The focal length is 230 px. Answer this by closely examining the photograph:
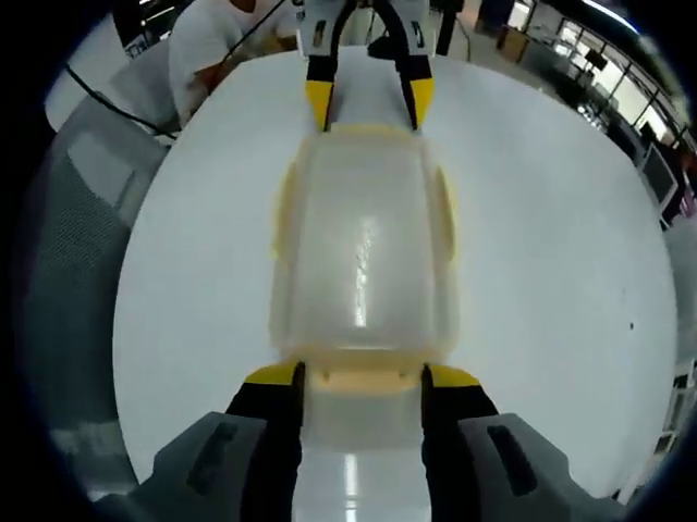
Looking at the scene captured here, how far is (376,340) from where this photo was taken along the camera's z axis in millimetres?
126

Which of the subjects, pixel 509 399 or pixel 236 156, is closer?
pixel 509 399

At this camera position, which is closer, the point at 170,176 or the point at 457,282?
the point at 457,282

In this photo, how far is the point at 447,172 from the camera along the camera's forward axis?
0.544ft

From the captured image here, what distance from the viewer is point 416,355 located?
122 mm

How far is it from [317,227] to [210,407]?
0.476ft

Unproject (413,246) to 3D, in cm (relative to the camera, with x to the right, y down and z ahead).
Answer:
(3.6, -1.2, 14.4)

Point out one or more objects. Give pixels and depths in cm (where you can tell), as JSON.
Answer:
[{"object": "end latch", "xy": [359, 383], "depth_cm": 11.3}, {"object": "white shirt", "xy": [218, 44]}]

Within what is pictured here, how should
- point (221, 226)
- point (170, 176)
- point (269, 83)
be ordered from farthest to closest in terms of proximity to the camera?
point (269, 83) → point (170, 176) → point (221, 226)

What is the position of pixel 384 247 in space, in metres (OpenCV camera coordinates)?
(0.017, -0.011, 0.144)

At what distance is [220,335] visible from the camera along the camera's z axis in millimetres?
126

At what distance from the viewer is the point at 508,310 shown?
13.1 cm

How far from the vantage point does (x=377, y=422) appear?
0.11 meters

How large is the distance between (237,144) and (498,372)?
287 millimetres

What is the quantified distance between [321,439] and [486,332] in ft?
0.40

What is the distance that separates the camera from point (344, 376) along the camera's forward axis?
0.11 meters

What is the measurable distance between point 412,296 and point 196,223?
0.17m

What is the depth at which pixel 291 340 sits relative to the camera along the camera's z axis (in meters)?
0.13
